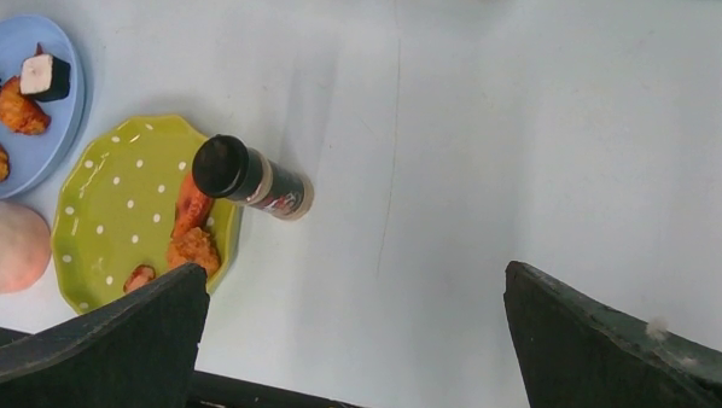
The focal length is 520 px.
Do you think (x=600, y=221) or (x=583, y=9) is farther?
(x=583, y=9)

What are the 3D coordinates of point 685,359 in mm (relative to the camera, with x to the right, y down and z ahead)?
(50, 24, 79)

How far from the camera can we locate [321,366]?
390 millimetres

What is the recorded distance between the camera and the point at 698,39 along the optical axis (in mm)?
347

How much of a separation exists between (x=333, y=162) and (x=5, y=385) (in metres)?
0.359

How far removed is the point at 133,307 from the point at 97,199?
0.426m

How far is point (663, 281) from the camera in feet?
1.073

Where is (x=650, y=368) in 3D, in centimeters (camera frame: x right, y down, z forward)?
(4.3, 2.4, 7.6)

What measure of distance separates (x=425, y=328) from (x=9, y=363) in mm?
319

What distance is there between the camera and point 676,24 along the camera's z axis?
35.3 centimetres

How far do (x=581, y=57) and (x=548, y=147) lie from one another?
0.227ft

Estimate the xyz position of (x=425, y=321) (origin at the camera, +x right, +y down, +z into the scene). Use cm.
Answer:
(4.6, 8.5, 37.1)

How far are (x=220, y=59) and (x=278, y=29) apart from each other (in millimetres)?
61

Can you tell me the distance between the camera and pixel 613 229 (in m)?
0.342

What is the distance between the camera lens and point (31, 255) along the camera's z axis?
47.6 centimetres

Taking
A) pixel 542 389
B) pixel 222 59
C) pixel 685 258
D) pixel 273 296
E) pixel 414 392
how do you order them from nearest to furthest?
pixel 542 389, pixel 685 258, pixel 414 392, pixel 273 296, pixel 222 59

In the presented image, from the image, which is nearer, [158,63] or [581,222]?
[581,222]

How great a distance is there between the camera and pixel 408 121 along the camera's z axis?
1.324 feet

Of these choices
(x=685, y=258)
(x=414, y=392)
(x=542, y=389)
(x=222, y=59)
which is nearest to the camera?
(x=542, y=389)

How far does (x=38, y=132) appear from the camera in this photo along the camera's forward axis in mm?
511

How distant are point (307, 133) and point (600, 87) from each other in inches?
8.77

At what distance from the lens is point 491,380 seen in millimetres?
350
